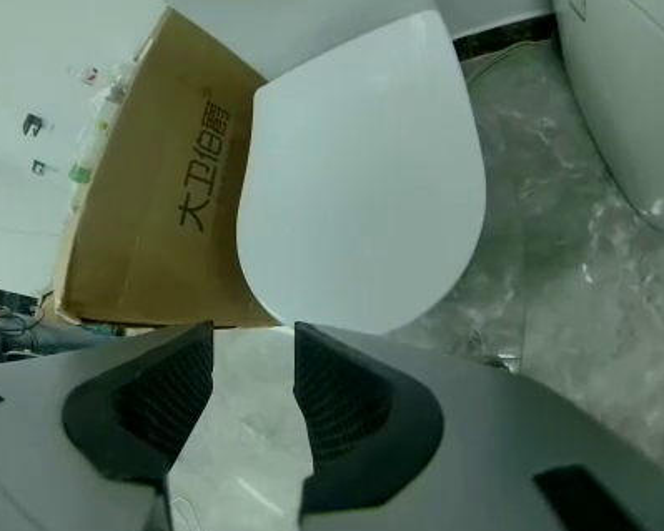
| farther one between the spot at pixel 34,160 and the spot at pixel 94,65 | The spot at pixel 34,160. |
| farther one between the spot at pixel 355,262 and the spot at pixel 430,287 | The spot at pixel 355,262. |
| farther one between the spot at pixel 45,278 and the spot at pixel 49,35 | The spot at pixel 45,278. |
